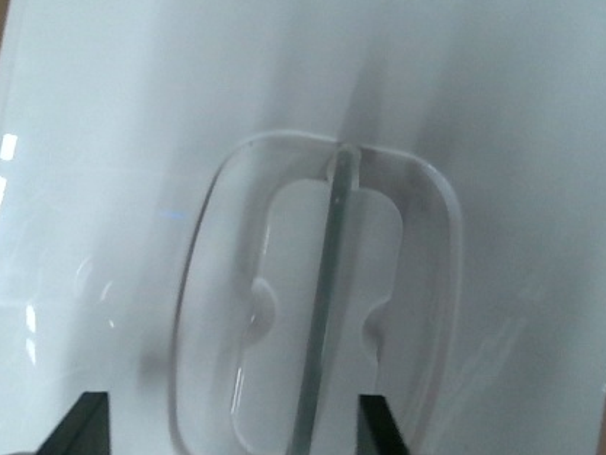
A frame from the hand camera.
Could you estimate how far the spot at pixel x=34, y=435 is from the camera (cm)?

18.7 cm

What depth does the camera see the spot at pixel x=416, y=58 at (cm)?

21.7 cm

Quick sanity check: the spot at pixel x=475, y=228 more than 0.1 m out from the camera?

Yes

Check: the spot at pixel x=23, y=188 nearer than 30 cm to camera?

Yes

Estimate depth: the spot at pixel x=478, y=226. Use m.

0.225 m

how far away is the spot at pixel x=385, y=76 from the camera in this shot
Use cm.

21.7 cm

